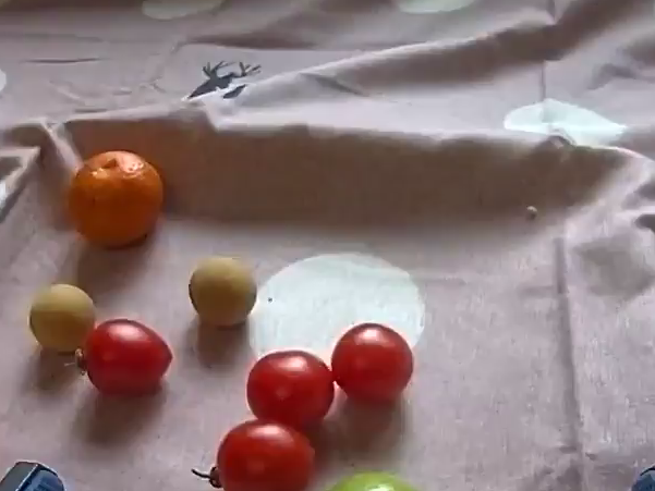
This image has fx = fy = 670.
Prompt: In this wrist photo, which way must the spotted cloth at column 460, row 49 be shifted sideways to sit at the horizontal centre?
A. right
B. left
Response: B

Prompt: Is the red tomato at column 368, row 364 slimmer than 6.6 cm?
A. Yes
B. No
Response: A

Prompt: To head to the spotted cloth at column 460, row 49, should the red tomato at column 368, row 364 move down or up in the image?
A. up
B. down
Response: A

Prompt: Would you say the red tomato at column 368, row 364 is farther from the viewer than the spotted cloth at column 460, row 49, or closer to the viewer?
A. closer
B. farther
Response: A

